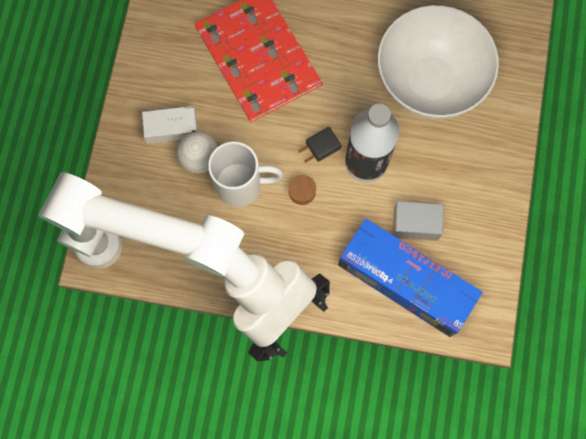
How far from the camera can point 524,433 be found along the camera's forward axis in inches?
77.26

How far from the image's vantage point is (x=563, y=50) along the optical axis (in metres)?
2.194

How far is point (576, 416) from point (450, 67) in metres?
1.014

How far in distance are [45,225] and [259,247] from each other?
3.138 feet

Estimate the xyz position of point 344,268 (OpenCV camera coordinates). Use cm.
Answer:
(7.9, 7.5, 128.8)

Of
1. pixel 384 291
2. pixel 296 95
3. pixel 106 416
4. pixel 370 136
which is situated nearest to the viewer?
pixel 370 136

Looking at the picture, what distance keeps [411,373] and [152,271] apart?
90.3cm

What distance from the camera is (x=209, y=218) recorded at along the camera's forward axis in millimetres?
1001

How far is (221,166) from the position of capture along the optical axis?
131.3cm

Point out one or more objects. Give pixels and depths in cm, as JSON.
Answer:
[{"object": "ball", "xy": [196, 152], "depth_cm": 127.9}, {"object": "box", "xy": [168, 124], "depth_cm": 132.3}]

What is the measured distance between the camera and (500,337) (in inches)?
50.19

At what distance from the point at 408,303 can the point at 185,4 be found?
0.622 m

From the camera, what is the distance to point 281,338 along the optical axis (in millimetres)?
2015

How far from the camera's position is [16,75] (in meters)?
2.178

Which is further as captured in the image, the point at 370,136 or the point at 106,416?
the point at 106,416

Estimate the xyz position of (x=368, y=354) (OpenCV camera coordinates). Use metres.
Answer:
(0.180, 0.322, 2.006)

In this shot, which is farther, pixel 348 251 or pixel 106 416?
pixel 106 416

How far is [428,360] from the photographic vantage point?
6.571 ft
